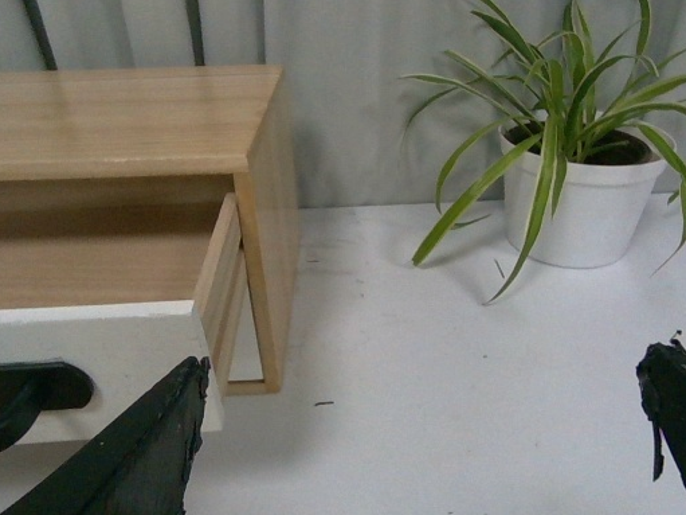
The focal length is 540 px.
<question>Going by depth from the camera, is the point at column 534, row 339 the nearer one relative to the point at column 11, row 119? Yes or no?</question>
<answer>no</answer>
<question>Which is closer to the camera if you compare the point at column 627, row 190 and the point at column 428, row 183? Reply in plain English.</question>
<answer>That's the point at column 627, row 190.</answer>
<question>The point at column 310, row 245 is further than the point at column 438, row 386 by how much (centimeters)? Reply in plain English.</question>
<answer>19.6 cm behind.</answer>
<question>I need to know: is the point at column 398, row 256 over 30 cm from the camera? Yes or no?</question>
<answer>yes</answer>
